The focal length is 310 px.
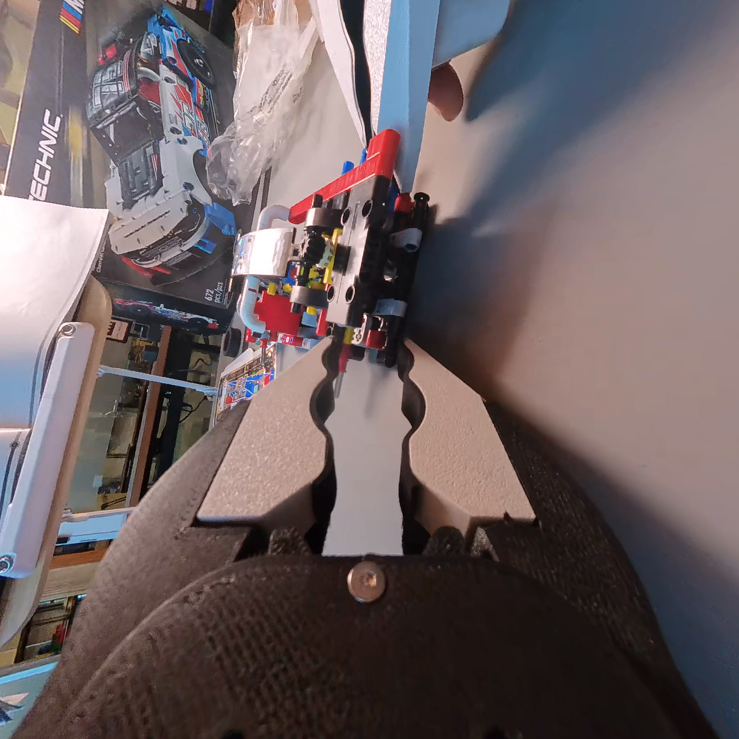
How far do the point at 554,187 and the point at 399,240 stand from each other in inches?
2.35

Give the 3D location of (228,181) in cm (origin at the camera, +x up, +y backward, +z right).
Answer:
(25.2, -41.6, -19.0)

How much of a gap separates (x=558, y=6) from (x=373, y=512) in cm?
22.9

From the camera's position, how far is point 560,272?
0.343 ft

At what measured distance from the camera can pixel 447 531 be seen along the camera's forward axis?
60mm

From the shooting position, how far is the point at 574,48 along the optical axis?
11.3cm

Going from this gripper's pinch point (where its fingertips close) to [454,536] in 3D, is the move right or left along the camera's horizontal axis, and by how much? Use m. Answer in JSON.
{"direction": "right", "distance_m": 0.016}

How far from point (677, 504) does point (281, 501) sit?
9.3cm

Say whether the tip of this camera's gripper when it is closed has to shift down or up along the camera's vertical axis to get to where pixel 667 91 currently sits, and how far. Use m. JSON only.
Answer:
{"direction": "up", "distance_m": 0.065}

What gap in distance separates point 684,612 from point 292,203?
40.4 centimetres

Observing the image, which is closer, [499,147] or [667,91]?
[667,91]

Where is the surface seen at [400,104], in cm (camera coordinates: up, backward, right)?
(9.7, -11.3, 1.1)

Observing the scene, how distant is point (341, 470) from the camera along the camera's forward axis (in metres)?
0.19

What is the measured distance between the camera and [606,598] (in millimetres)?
52

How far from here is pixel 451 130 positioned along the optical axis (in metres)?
0.16

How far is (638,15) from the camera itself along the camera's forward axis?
0.320ft

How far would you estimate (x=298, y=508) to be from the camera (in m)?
0.07

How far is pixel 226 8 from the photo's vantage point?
2.171 ft

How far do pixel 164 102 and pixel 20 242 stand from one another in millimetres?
270

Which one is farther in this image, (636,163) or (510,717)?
(636,163)

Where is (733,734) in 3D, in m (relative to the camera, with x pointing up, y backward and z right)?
(-0.074, -0.062, 0.073)

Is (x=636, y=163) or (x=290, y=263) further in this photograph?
(x=290, y=263)

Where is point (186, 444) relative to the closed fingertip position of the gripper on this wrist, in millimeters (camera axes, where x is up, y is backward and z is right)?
(-999, -3927, -2408)

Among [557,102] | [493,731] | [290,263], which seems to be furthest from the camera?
[290,263]

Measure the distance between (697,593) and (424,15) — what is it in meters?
0.17

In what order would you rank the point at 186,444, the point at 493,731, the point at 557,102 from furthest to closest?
the point at 186,444 → the point at 557,102 → the point at 493,731

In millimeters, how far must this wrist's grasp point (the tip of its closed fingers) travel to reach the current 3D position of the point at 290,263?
56
